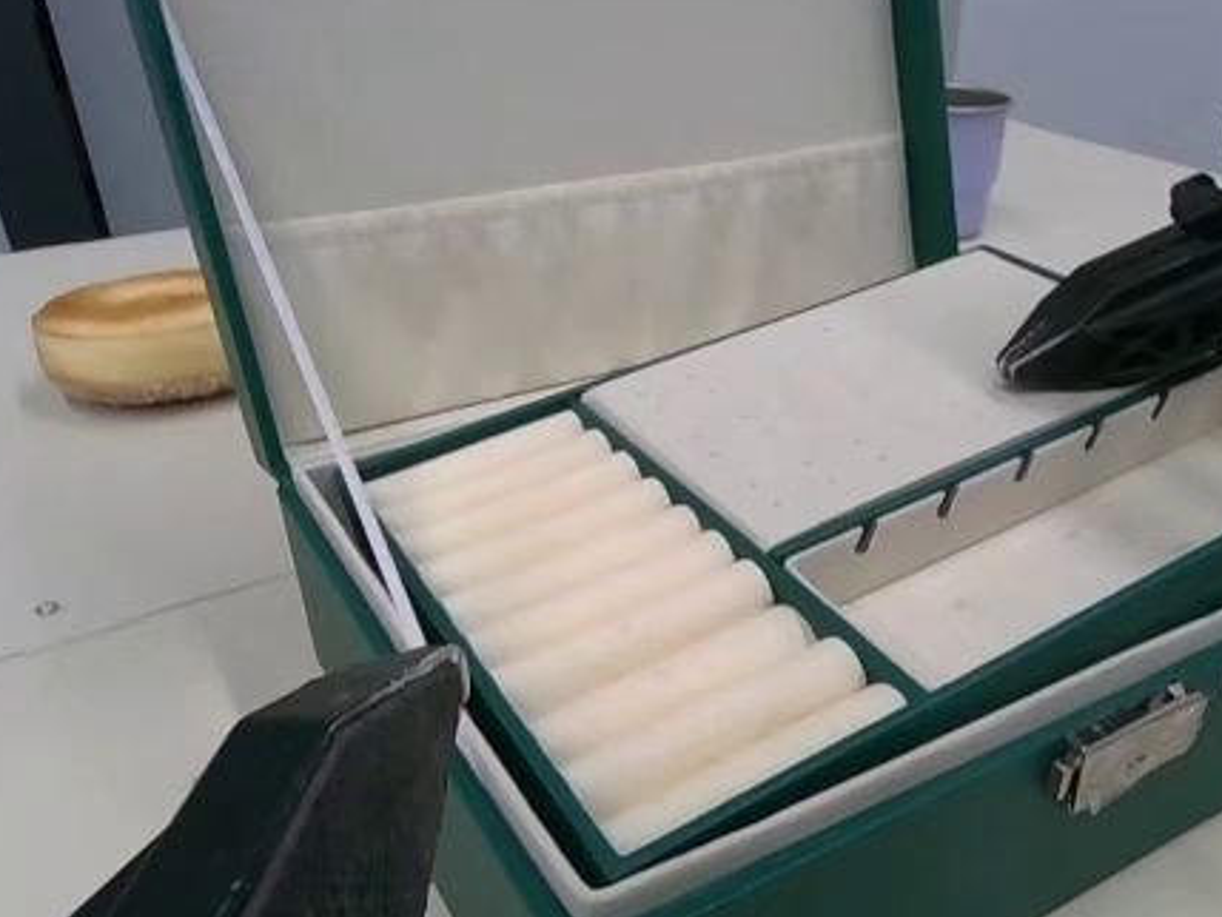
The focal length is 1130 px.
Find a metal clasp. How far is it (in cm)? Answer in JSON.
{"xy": [1129, 744], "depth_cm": 20.1}
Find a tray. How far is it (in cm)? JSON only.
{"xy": [830, 559], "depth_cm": 24.0}
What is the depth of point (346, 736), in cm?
7.5
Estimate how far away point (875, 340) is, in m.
0.308
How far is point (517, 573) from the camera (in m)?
0.240
